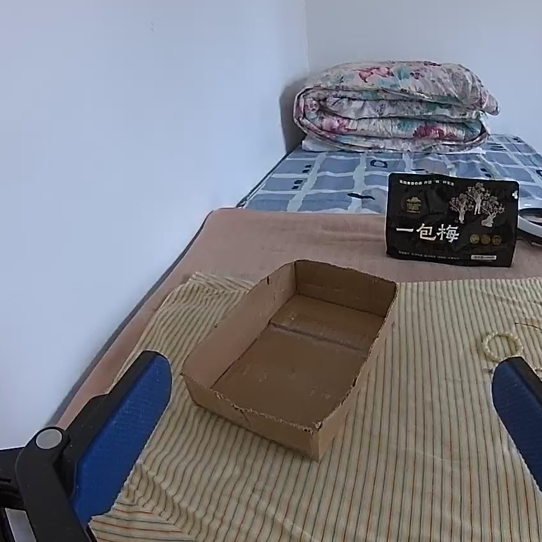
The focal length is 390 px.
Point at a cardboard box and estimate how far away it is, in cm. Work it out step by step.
Pixel: (282, 365)
Edges: (229, 312), (362, 375)
Apparent span = √((362 - 229)² + (375 - 312)²) = 147 px
Physical span ≈ 18.0 cm
Distance = focal length × physical span / apparent span = 390 × 18.0 / 147 = 47.8 cm
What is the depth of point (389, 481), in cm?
32.6
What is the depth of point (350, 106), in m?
1.34
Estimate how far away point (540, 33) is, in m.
1.47
